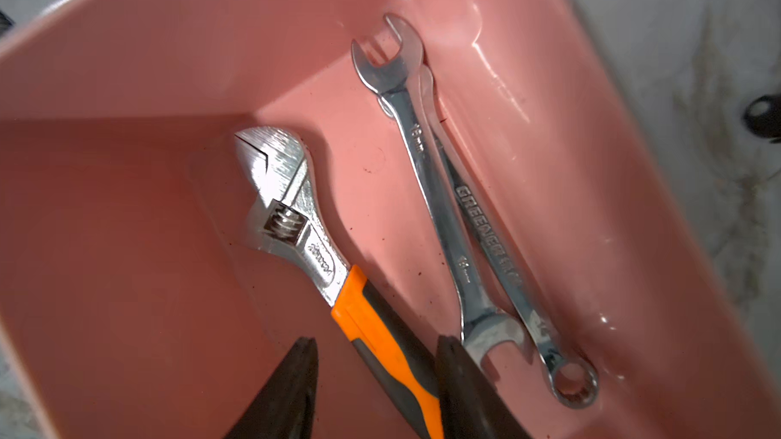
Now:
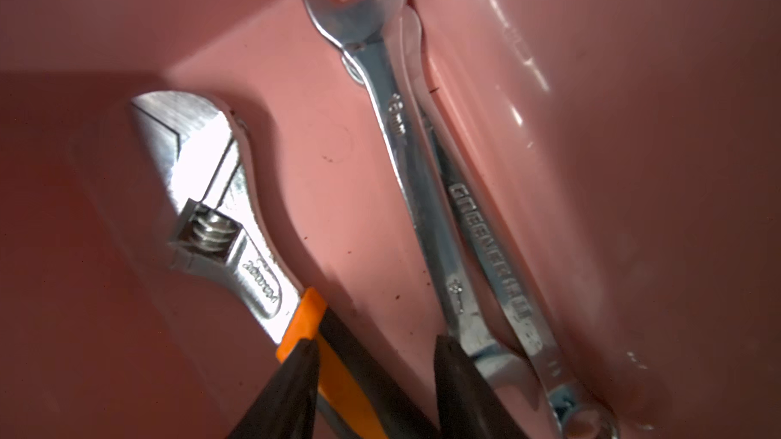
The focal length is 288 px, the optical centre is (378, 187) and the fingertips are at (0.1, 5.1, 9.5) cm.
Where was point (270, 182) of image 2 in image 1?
[325, 188]
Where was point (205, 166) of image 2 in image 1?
[284, 177]
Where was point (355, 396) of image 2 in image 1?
[390, 345]
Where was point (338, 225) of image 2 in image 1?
[374, 219]
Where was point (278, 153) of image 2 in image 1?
[331, 167]
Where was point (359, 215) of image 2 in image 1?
[390, 211]
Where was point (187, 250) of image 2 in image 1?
[269, 236]
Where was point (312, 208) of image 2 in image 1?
[355, 206]
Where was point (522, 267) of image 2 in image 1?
[514, 249]
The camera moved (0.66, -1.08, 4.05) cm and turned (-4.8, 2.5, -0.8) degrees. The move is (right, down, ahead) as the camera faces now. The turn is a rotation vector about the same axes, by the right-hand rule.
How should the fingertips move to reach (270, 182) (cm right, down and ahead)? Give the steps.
In image 1: (325, 188)
Lens distortion: small
With the camera's turn undone = (325, 188) rotated by (4.8, -2.5, 0.8) degrees = (312, 163)
Disparity in x = 312 - 270 = 42 px
Pixels from centre = 312 - 378 = -66 px
Depth = (focal length * move right - pixels from centre * move ahead) / disparity = (288 * 0.66 - (-66) * 4.05) / 42 = (190.08 - (-267.3)) / 42 = 457.38 / 42 = 10.9 cm
Right of the camera = (x - centre x) * depth / focal length = (270 - 378) * 10.9 / 288 = -4.1 cm
Down from the camera = (y - centre y) * depth / focal length = (182 - 187) * 10.9 / 288 = -0.2 cm
From the fingertips = (right, down, depth) - fingertips = (-4.1, -0.2, 10.9) - (0.1, 5.1, 9.5) = (-4.2, -5.3, 1.4) cm
Between the fingers? no
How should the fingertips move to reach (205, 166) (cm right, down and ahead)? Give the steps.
In image 1: (284, 177)
Lens distortion: small
With the camera's turn undone = (284, 177) rotated by (4.8, -2.5, 0.8) degrees = (270, 151)
Disparity in x = 270 - 205 = 65 px
Pixels from centre = 270 - 378 = -108 px
Depth = (focal length * move right - pixels from centre * move ahead) / disparity = (288 * 0.66 - (-108) * 4.05) / 65 = (190.08 - (-437.4)) / 65 = 627.48 / 65 = 9.7 cm
Right of the camera = (x - centre x) * depth / focal length = (205 - 378) * 9.7 / 288 = -5.8 cm
Down from the camera = (y - centre y) * depth / focal length = (166 - 187) * 9.7 / 288 = -0.7 cm
From the fingertips = (right, down, depth) - fingertips = (-5.8, -0.7, 9.7) - (0.1, 5.1, 9.5) = (-5.9, -5.8, 0.2) cm
Between the fingers? no
